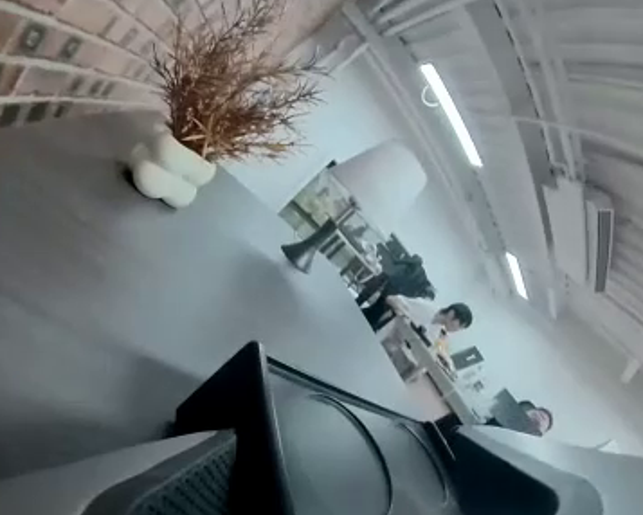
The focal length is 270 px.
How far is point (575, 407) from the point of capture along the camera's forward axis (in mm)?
2650

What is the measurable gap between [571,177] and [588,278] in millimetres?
1473

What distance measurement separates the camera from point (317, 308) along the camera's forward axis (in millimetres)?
550

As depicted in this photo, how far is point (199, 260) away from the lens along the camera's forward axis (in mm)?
327

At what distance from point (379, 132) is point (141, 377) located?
392.1cm

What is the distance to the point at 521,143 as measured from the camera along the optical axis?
209.6 centimetres

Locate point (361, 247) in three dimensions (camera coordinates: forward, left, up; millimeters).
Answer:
(3552, -517, 134)

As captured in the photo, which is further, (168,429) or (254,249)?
(254,249)

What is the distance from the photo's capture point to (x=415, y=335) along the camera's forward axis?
1.647m

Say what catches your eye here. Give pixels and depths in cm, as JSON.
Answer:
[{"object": "tray", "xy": [353, 476], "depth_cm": 11.7}]

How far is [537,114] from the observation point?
182.6 centimetres

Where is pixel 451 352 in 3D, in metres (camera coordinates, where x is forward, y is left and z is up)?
(1.728, -0.919, -0.662)

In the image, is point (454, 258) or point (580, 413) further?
point (454, 258)

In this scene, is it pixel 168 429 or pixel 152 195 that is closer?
pixel 168 429

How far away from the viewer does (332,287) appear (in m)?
0.796

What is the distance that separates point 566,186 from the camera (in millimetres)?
1932

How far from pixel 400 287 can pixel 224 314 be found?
6.804 ft

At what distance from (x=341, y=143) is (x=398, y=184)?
320.6 centimetres
